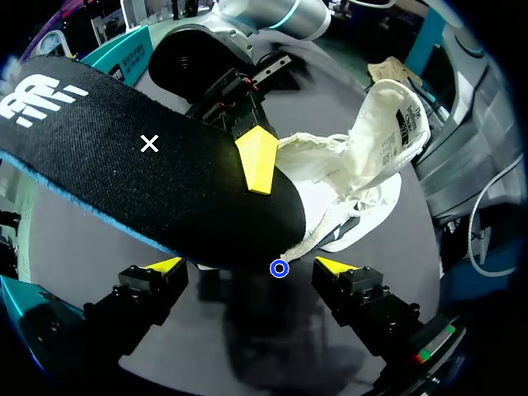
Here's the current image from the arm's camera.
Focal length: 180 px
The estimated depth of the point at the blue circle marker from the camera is 18.2 centimetres.
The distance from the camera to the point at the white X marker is 6.0 centimetres.
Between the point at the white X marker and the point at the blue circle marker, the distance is 17.3 centimetres.
